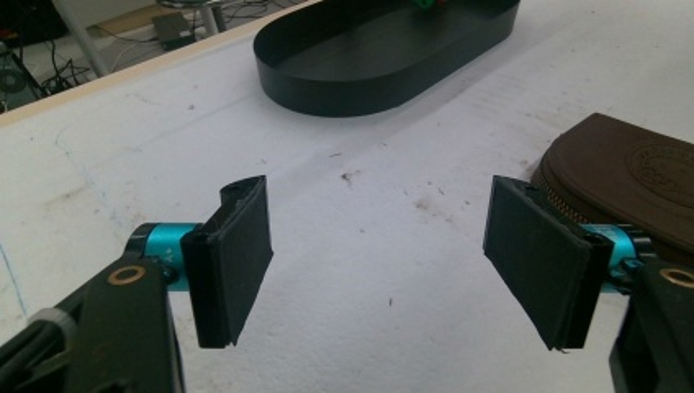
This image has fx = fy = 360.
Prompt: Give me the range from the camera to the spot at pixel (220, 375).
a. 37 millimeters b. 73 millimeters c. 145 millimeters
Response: c

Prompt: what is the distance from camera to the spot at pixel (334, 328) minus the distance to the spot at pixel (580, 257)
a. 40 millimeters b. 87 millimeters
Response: b

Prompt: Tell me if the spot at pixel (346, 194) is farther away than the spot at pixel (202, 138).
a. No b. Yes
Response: a

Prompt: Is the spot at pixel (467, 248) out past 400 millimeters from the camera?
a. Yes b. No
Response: b

